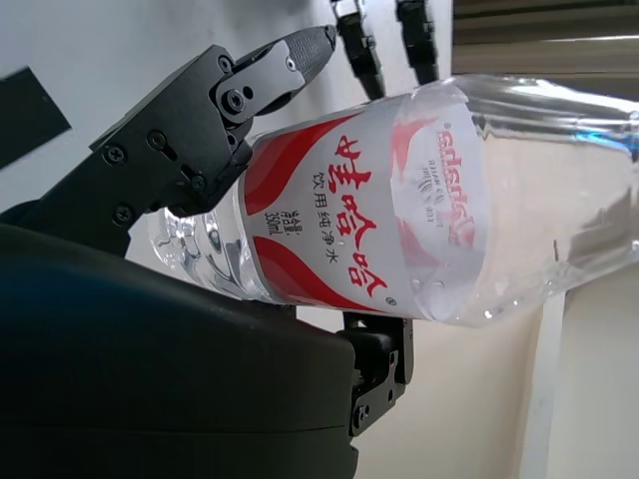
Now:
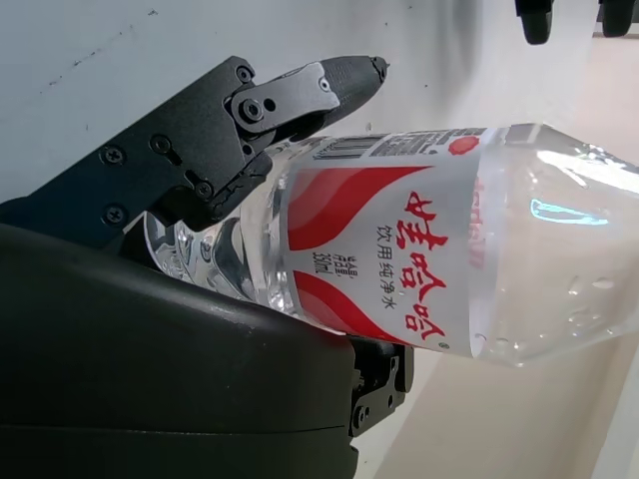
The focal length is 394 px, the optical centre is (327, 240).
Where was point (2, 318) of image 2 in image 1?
on the gripper
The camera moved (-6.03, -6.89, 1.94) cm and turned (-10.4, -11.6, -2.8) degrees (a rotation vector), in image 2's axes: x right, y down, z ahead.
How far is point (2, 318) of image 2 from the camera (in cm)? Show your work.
Same point in image 1: it moves with the camera, so can't triangulate
Estimated depth ≈ 4.5 cm
